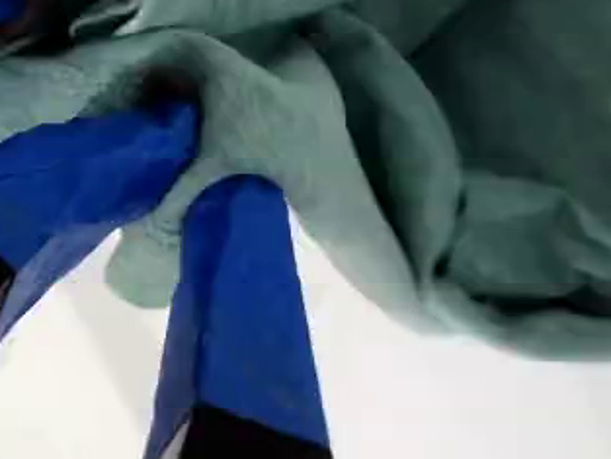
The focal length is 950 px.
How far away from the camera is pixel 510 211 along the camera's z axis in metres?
0.213

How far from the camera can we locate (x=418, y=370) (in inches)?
11.35

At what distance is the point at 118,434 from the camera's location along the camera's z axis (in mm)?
382

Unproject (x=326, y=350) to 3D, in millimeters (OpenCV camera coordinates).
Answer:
(7, 39, 307)

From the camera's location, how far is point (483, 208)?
0.214 m

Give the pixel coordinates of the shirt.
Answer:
(520, 47)

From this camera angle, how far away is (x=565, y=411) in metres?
0.265

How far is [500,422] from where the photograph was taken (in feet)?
0.909

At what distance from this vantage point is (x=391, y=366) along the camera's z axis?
29.4 cm

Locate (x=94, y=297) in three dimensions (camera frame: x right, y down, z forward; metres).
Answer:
(-0.083, 0.027, 0.373)

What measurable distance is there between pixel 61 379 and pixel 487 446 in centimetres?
19.4

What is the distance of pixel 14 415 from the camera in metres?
0.427
